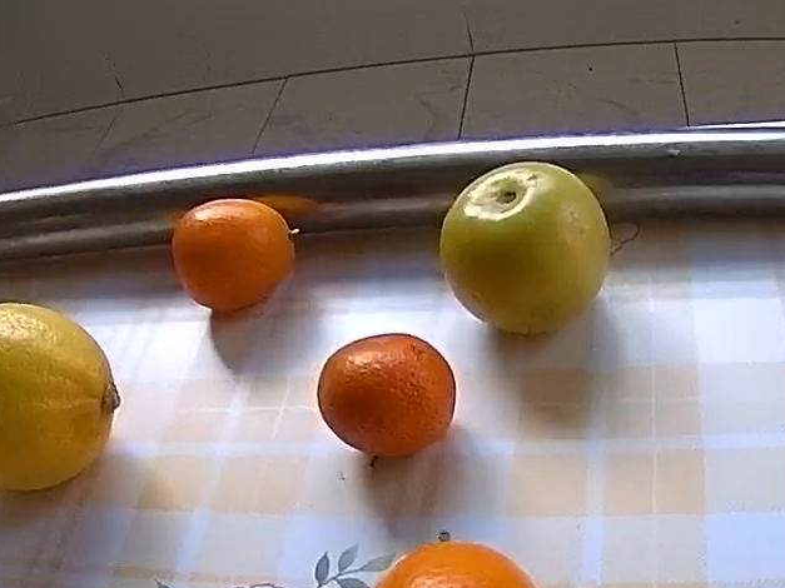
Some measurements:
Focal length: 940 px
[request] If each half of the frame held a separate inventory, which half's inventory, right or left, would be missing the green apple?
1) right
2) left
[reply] 2
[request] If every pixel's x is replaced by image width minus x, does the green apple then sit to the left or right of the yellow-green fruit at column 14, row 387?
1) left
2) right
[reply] 1
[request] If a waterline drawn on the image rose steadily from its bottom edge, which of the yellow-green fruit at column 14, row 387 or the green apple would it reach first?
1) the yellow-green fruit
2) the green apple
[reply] 1
